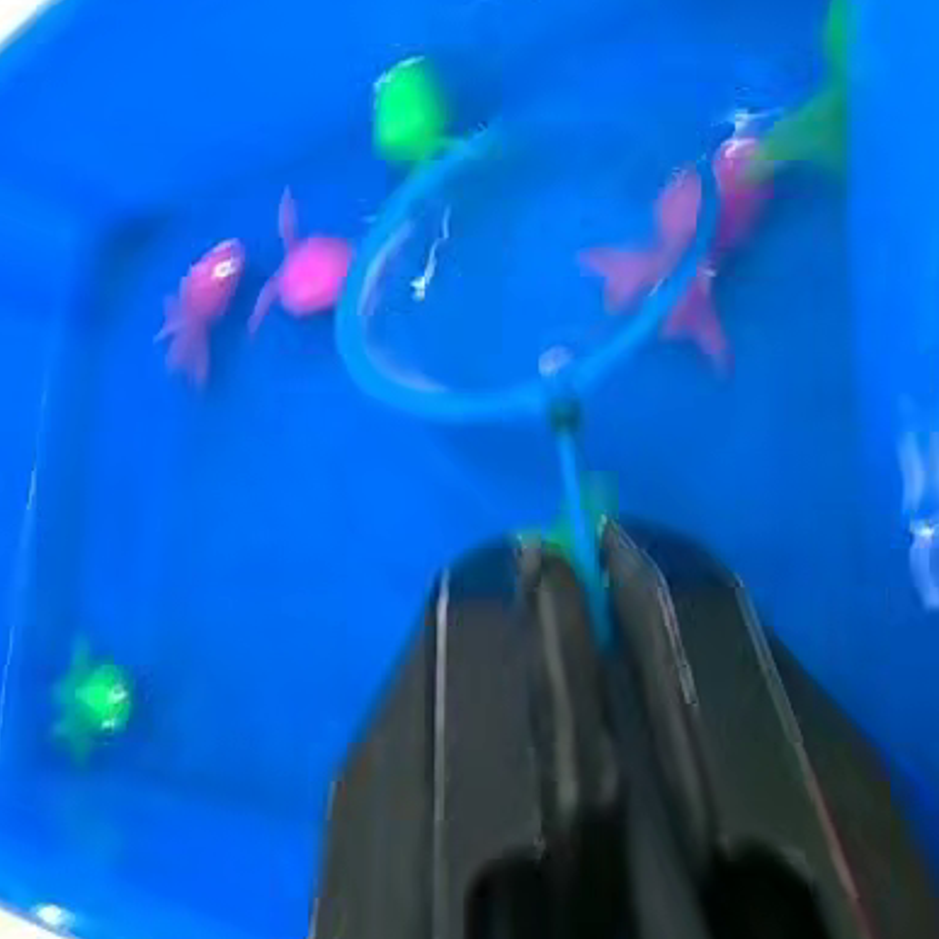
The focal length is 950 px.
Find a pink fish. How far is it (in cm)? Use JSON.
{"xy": [207, 287], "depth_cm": 25.5}
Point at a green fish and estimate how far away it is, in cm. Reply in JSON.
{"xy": [95, 700], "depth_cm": 26.0}
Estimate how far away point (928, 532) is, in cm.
8.8
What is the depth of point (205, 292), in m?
0.256
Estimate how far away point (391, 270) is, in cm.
18.8
